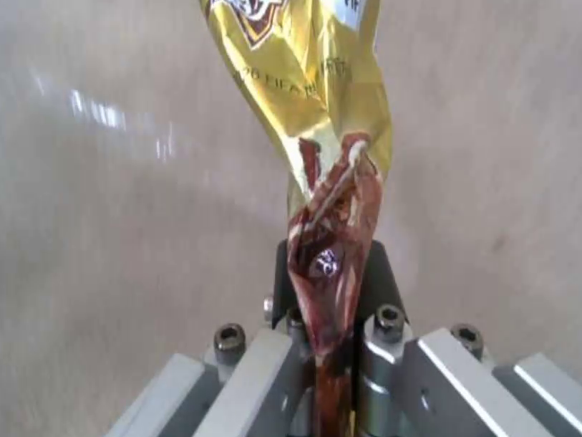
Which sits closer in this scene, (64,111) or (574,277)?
(574,277)

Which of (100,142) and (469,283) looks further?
(100,142)

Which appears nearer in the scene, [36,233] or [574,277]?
[574,277]

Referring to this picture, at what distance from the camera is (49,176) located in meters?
0.410

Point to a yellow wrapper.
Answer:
[306, 69]

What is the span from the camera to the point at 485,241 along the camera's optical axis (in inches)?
12.63

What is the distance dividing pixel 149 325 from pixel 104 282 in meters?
0.065

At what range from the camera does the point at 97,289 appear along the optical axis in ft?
1.170

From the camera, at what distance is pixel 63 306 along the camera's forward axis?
1.153 ft

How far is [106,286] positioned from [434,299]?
1.063 ft

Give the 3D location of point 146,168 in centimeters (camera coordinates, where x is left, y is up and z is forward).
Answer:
(15.8, 4.1, 38.7)

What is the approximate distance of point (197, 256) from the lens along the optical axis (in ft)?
1.181

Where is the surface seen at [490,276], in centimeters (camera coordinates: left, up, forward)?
(-18.8, -4.1, 32.6)

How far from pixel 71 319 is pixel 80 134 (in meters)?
0.166

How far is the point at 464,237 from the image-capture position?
1.069 ft

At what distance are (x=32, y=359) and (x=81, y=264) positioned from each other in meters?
0.079

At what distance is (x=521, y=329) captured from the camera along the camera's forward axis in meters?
0.308

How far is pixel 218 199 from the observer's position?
0.372 metres
